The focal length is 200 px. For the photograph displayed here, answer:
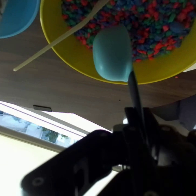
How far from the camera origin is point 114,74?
7.33 inches

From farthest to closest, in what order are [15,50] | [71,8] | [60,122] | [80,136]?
1. [80,136]
2. [60,122]
3. [15,50]
4. [71,8]

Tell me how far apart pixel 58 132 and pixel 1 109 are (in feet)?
1.157

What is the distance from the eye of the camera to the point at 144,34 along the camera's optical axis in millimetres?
242

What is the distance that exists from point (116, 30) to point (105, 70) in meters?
0.039

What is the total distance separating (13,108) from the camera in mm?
1005

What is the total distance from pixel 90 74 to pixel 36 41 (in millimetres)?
133

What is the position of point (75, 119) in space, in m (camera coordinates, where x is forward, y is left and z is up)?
(1.130, 0.130, -0.123)

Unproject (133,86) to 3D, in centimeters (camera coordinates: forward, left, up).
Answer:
(17.4, -3.1, 1.1)

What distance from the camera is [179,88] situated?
38.8cm

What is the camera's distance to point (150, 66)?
264mm

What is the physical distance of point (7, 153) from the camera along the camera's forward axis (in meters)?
0.891

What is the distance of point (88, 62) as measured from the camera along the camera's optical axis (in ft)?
0.849

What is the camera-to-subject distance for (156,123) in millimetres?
138

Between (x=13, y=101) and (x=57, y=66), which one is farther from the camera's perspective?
(x=13, y=101)

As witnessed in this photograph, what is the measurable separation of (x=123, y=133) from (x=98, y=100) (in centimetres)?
35.7

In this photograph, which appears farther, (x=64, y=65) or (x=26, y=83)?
(x=26, y=83)
